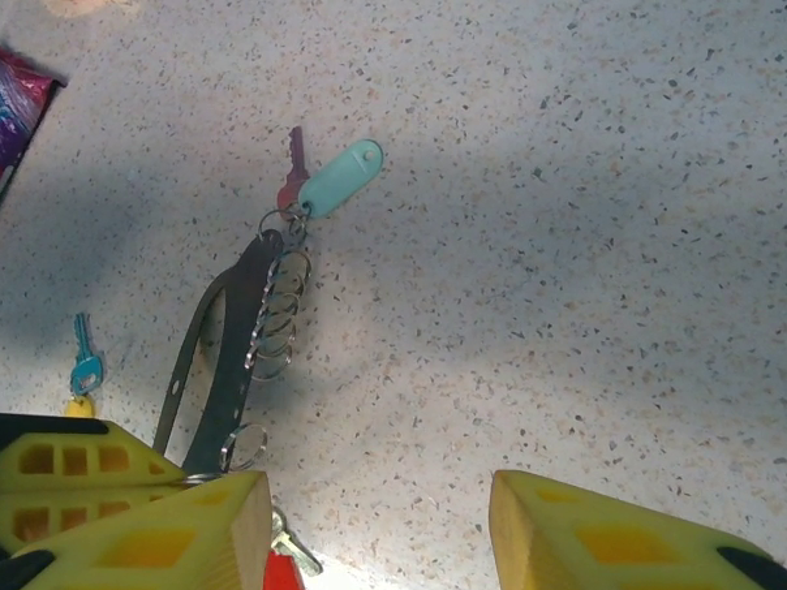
Placing cropped thumbnails of the keys located at <81, 378> and the teal tag located at <342, 179> side by side in their original left-to-right order, which would be at the left end, the teal tag located at <342, 179> or the keys located at <81, 378>?
A. the teal tag B. the keys
Answer:
B
Which way should the wrist shift in the image, left or right, to go from hovering above the teal tag located at <342, 179> to hovering above the keys located at <81, 378>?
A. left B. right
Answer:
A
